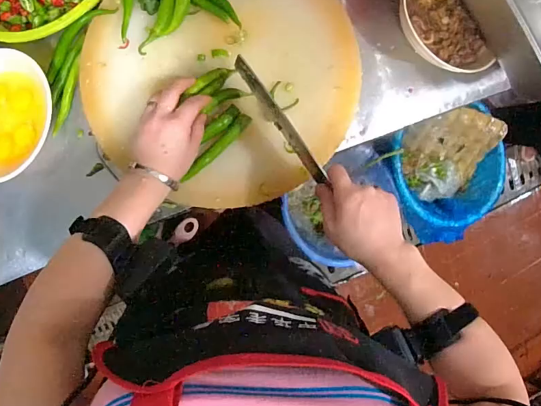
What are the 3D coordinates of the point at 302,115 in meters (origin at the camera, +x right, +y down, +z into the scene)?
(0.041, -0.112, 0.526)

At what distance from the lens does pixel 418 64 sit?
1.891 feet

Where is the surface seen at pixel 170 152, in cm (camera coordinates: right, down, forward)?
(-10.6, -5.4, 43.8)

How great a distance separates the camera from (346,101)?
0.53m

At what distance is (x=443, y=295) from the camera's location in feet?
1.28

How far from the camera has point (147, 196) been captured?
1.381ft

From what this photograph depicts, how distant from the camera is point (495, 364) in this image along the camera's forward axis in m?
0.35

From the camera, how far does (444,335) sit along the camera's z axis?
379mm

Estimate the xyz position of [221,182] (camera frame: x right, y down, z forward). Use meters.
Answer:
(-0.062, -0.026, 0.526)

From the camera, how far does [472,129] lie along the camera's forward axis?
41.75 inches

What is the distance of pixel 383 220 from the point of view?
0.42 meters

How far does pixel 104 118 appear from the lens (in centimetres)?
49.6
